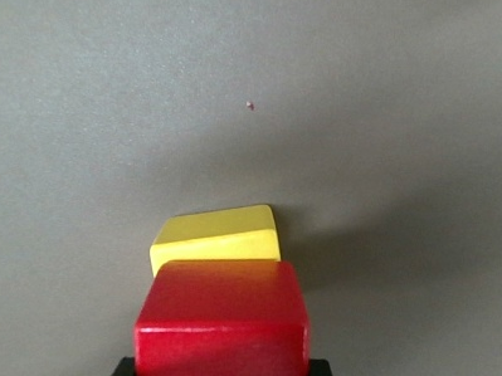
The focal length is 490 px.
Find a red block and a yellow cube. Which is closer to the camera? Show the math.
Red block: pixel (222, 359), depth: about 14.3 cm
Yellow cube: pixel (217, 235), depth: about 19.3 cm
Compare the depths: 14.3 < 19.3
Closer: red block
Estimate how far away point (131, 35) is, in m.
0.212
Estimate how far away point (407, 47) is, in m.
0.217
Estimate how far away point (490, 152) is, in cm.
22.8
